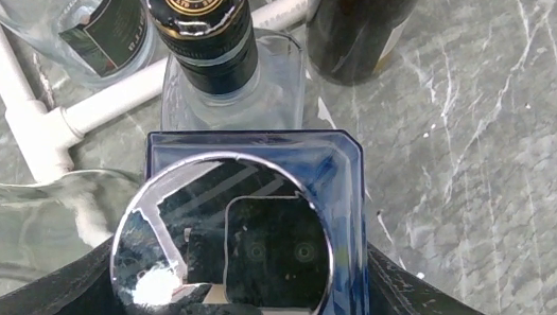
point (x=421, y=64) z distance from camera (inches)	16.5
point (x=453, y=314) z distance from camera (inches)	3.2
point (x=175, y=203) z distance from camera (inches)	4.0
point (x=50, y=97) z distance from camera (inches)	16.5
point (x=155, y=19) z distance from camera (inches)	5.0
